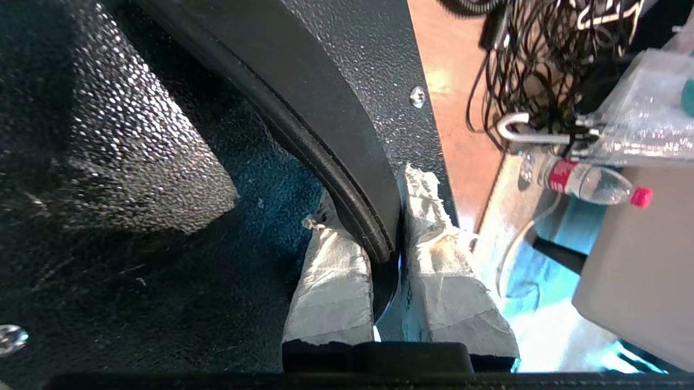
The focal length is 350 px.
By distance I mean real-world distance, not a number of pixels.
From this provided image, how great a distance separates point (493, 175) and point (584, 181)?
0.520ft

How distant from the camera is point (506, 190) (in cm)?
73.7

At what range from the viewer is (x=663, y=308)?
619mm

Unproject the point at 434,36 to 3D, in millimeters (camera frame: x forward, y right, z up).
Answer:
(501, 125, 235)

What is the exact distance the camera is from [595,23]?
648 millimetres

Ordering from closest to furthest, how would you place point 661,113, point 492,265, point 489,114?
1. point 661,113
2. point 489,114
3. point 492,265

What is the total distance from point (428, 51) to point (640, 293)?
61.5 cm

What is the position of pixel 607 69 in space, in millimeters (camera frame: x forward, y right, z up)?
(631, 476, 239)

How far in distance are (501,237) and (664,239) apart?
0.921 feet

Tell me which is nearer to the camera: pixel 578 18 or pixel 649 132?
pixel 649 132

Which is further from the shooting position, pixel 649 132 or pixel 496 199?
pixel 496 199

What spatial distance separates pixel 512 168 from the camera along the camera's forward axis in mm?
725

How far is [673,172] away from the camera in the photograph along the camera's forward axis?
0.65 metres

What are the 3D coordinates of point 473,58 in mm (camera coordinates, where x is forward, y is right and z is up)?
(561, 203, 228)

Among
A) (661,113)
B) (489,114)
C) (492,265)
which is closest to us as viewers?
(661,113)

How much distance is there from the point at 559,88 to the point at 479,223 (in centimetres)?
32.1

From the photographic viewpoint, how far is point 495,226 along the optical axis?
0.76 metres

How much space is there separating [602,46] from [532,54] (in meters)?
0.16

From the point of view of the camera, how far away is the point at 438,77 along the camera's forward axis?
53.0cm

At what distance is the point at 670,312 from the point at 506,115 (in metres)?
0.45

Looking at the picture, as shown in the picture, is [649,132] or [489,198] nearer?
[649,132]

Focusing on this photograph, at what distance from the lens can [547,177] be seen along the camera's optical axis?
0.69m

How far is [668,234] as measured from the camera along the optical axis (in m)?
0.62
